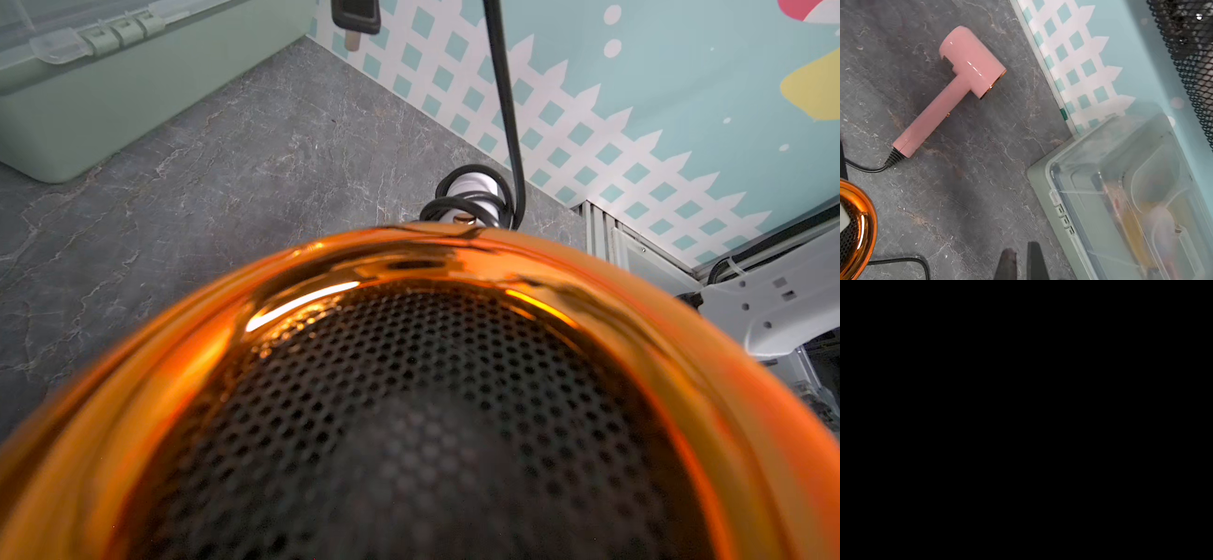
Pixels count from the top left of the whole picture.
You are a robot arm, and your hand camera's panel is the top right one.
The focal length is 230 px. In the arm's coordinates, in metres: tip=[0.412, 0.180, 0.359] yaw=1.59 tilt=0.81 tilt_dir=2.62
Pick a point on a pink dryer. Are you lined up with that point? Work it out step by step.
Pink dryer: at (963, 83)
Spot straight below the gripper: (924, 207)
Offset right in the picture ~ 0.046 m
Offset up in the picture ~ 0.204 m
Picture right, in the arm's axes = (cos(yaw), sin(yaw)) = (cos(1.59), sin(1.59)) = (-0.019, 1.000)
Picture up, in the arm's axes = (-sin(yaw), cos(yaw)) = (-1.000, -0.019)
Move = offset right * picture right + offset up * picture up = 0.046 * (-0.019, 1.000) + 0.204 * (-1.000, -0.019) = (-0.205, 0.042) m
Target = tip + move = (0.412, 0.180) + (-0.205, 0.042) = (0.207, 0.222) m
Length of the move = sqrt((-0.205)**2 + 0.042**2) = 0.209 m
Lined up (within 0.02 m)? 0.209 >= 0.02, so no
